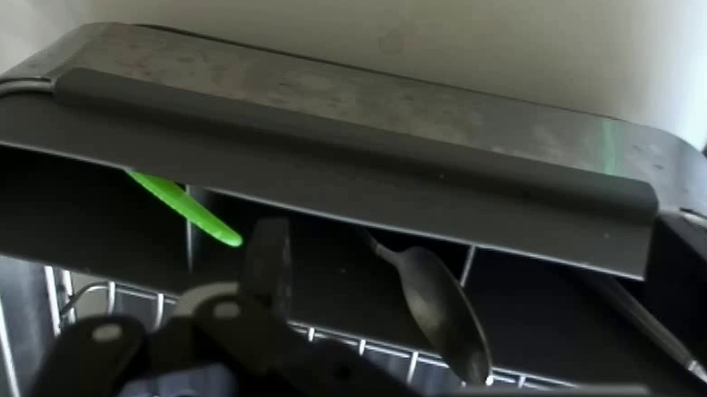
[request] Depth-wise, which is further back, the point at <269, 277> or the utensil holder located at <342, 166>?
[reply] the utensil holder located at <342, 166>
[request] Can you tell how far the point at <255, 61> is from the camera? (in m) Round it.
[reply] ~0.27 metres
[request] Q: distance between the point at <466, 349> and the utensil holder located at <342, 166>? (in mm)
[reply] ~71 millimetres
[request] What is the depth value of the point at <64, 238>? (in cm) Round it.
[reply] ~24 centimetres
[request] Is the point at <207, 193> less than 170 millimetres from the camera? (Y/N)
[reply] N
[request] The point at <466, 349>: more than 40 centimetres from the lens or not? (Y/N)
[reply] N
